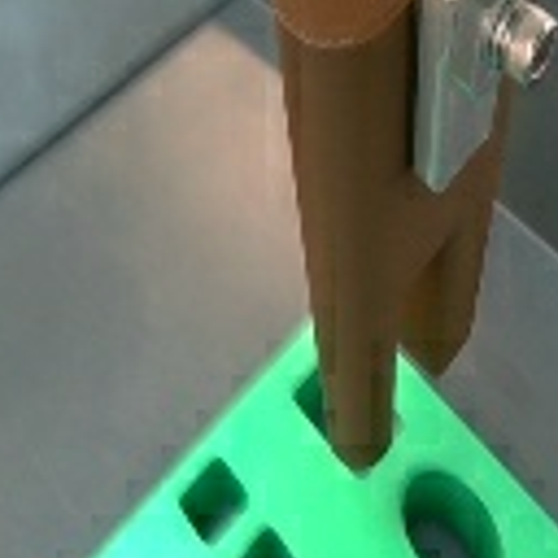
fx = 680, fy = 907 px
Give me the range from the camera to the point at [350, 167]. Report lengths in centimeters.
About 13.1 cm
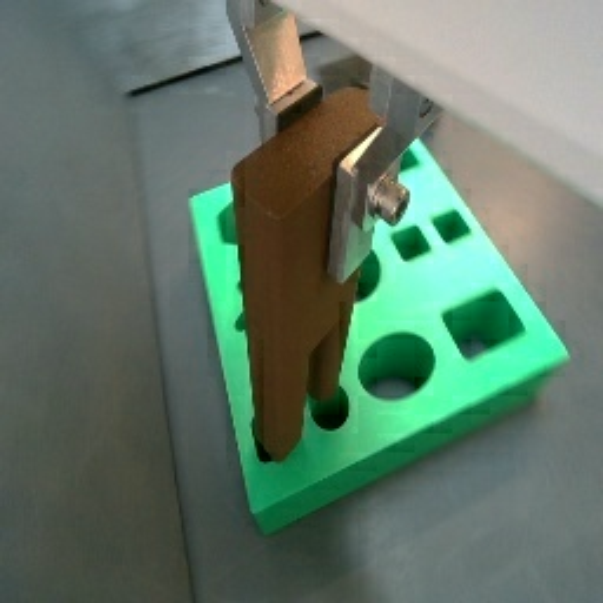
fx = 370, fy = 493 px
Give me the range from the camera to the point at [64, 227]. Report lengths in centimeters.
About 32.3 cm
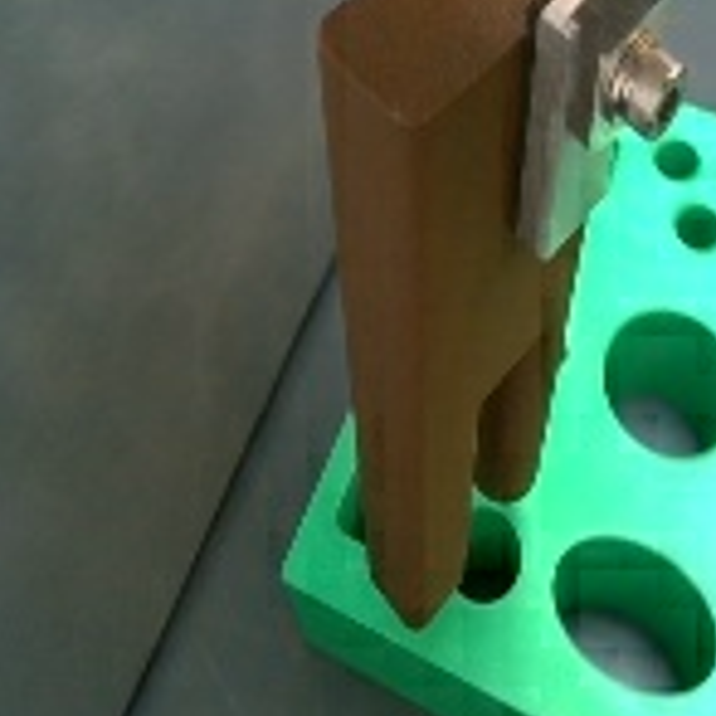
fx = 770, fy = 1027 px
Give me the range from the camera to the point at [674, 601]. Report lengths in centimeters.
About 26.9 cm
